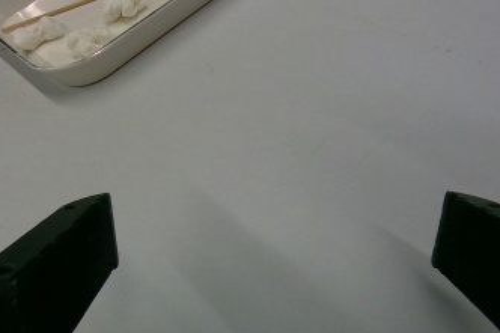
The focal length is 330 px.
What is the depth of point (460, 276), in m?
0.08
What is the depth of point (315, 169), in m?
0.13
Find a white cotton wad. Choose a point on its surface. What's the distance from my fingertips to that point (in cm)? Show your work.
Where the fingertips would meet: pixel (269, 205), depth ≈ 11.2 cm
White cotton wad: pixel (47, 29), depth ≈ 21.3 cm
Forward = object depth − fingertip depth = 21.3 − 11.2 = 10.1 cm
Right of the fingertips ≈ -13.7 cm
Down from the fingertips ≈ -10.8 cm
Total distance = √(forward² + right² + down²) = √(10.1² + (-13.7)² + (-10.8)²) = 20.2 cm
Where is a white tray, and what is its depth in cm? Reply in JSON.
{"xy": [139, 30], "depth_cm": 18.2}
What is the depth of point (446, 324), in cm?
9.5
